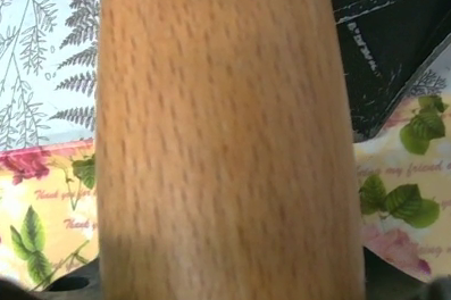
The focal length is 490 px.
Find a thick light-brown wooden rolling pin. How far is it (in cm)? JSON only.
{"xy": [230, 199], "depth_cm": 5.4}
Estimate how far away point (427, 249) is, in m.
0.213
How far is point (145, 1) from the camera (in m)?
0.062
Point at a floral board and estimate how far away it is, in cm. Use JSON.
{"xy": [444, 225], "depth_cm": 21.3}
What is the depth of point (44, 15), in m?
0.300
